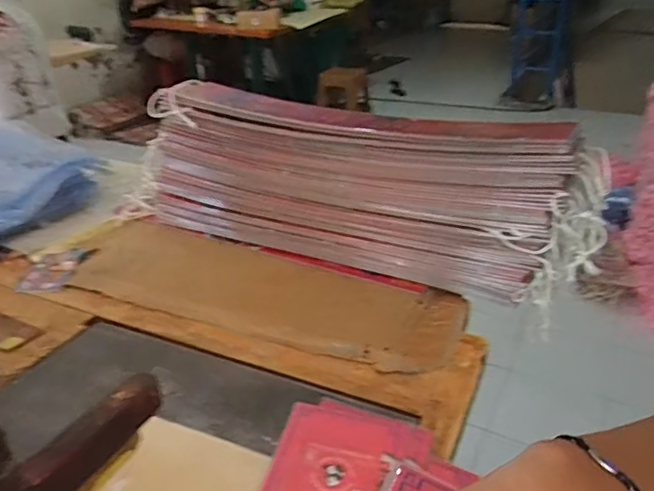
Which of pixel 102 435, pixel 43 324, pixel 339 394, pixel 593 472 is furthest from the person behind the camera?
pixel 43 324

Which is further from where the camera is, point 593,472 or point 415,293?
point 415,293

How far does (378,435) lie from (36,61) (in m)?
1.687

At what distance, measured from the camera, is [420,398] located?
53.7cm

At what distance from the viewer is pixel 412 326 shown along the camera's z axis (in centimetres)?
64.5

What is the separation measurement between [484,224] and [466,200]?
0.034 m

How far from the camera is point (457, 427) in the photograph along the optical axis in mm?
507

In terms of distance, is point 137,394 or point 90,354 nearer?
point 137,394

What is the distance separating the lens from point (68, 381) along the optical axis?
0.562 metres

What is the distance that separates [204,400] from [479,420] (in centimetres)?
152.9

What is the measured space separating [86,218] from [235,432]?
1.820 feet

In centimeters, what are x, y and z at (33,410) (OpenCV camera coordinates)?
(-27.6, 15.5, 52.5)

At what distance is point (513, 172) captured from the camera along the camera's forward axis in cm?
61.3

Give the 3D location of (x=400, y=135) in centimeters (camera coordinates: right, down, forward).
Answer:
(8.8, -13.2, 66.6)

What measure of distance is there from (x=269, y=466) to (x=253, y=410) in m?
0.077

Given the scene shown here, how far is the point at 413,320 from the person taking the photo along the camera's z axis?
65.1cm

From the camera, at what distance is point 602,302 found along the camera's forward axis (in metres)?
2.242

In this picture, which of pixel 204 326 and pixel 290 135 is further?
pixel 290 135

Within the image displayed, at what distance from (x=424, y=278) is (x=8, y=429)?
47.4 centimetres

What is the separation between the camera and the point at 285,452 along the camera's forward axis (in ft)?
1.513

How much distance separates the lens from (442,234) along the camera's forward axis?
67.4 cm

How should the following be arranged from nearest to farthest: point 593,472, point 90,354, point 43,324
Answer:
point 593,472 → point 90,354 → point 43,324

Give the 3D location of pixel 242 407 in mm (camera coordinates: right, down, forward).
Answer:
(-80, 154, 527)
